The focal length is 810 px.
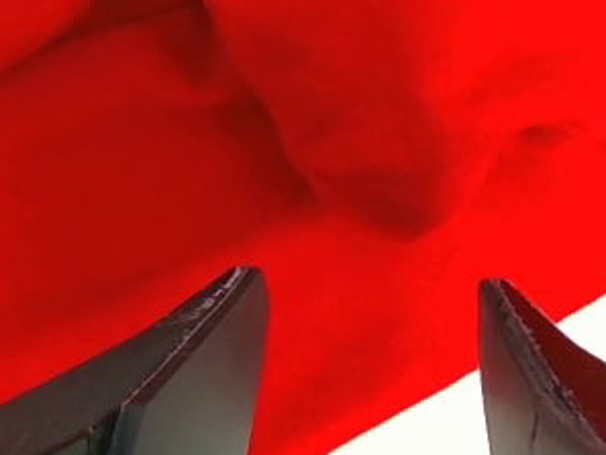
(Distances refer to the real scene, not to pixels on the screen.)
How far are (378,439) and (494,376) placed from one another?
105mm

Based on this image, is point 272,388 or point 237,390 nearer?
point 237,390

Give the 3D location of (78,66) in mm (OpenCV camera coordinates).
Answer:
(-37, -27, 138)

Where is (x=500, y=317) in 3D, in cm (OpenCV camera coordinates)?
(3.0, 1.3, 11.8)

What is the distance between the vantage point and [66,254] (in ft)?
0.51

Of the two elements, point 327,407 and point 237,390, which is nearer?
point 237,390

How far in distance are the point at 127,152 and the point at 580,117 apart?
0.10m

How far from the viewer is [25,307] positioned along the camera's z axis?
0.511 ft

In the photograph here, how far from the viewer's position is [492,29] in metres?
0.16

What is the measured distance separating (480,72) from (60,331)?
0.316 ft

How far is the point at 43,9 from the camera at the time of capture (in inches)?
5.11

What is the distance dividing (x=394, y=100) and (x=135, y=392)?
0.262ft

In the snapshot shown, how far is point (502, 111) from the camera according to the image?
0.16 m

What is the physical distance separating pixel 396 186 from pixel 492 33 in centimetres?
3.7

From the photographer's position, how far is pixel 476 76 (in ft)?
0.51

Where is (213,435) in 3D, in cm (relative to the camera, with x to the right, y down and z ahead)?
(-1.2, 2.9, 11.4)

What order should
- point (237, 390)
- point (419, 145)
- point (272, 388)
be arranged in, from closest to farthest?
point (237, 390)
point (419, 145)
point (272, 388)

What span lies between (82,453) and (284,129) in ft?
0.29

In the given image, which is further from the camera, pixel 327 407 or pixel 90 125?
pixel 327 407

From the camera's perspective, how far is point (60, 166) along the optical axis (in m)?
0.14

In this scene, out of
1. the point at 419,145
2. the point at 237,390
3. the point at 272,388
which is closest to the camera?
the point at 237,390

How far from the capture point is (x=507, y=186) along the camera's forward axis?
19.4cm

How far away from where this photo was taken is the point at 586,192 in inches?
8.04
